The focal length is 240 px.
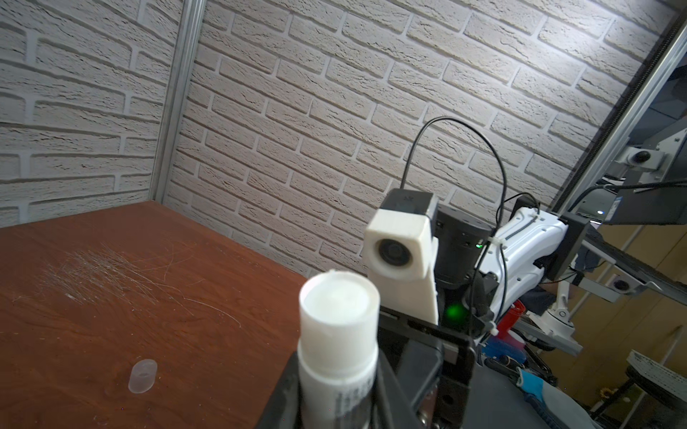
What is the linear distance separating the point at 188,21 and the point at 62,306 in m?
0.633

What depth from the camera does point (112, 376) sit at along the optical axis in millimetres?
297

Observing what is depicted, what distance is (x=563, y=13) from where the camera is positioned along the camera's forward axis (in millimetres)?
510

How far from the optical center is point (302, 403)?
7.6 centimetres

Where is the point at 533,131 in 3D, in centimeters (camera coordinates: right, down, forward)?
(46.6, -20.5, 57.4)

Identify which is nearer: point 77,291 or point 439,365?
point 439,365

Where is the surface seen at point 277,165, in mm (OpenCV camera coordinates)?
(-166, -152, 674)

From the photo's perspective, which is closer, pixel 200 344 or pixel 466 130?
pixel 200 344

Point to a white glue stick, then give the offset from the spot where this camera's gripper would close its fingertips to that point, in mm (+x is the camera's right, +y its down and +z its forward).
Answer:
(338, 315), offset (1, -28, -29)

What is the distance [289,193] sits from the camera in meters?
0.688

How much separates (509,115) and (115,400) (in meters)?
0.843

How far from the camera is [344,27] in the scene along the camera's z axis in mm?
569

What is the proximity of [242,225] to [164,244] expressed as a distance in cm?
21.3

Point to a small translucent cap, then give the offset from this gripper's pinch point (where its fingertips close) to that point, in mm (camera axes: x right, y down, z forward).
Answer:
(142,375), offset (-238, 123, 201)

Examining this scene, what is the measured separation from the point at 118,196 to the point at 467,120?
900 millimetres

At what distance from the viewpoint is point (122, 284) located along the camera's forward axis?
41.5cm

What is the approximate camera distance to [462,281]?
21.3cm

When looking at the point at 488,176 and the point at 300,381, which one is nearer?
the point at 300,381

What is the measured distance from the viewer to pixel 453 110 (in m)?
0.581
